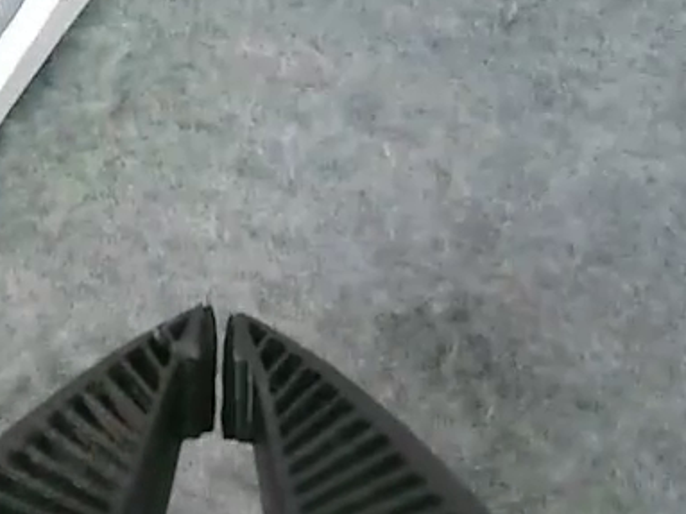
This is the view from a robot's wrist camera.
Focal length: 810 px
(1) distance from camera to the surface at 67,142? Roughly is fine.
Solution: 0.29 meters
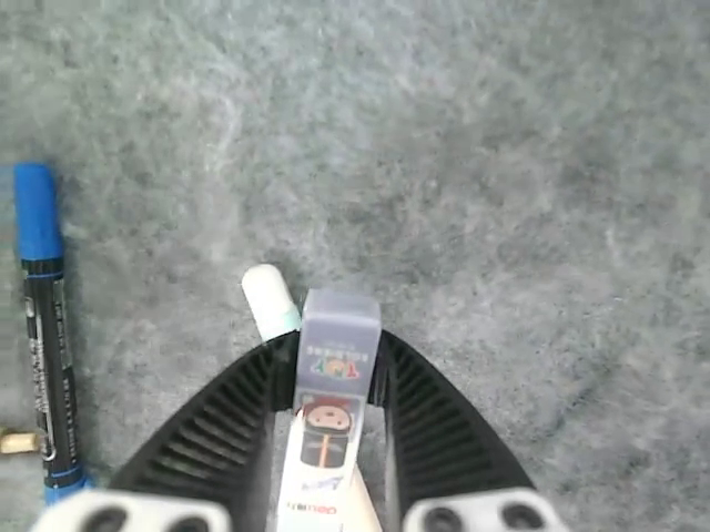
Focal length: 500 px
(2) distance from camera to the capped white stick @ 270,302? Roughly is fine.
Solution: 0.15 meters
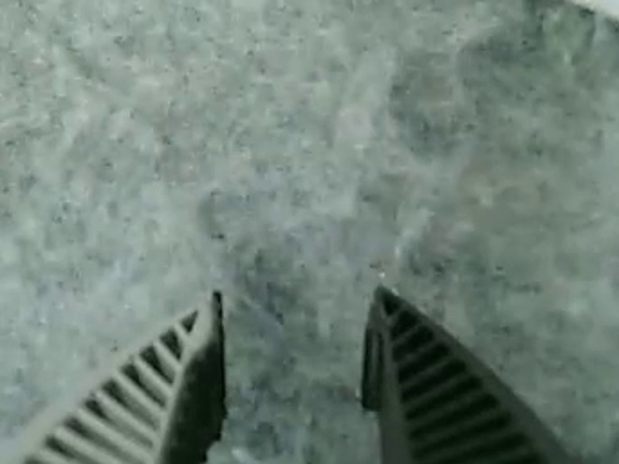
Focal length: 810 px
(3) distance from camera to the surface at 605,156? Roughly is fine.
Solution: 0.16 meters
